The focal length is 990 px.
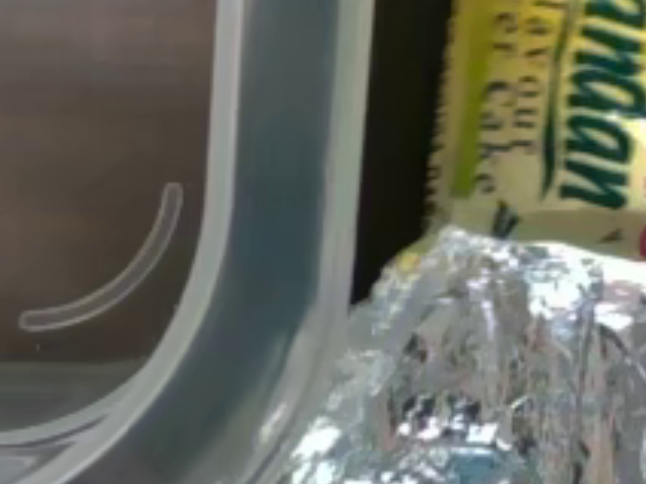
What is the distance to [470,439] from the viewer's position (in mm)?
138

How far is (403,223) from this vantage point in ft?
0.484

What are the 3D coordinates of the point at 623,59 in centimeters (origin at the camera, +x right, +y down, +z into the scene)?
(4.3, -2.6, 14.3)

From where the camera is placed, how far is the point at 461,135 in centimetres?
14.1

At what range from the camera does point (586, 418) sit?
0.451 ft

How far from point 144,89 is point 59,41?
0.014 metres

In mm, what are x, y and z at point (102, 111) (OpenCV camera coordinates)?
(-32, -19, 147)

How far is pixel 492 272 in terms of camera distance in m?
0.139

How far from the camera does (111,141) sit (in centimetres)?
14.7

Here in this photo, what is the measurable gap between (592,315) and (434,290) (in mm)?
22

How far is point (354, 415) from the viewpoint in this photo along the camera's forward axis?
0.451 ft

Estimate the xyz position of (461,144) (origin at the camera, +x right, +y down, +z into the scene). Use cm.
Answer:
(2.0, -1.4, 14.1)

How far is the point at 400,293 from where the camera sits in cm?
13.8

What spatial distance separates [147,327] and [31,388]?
18 mm

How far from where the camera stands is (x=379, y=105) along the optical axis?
0.150 meters
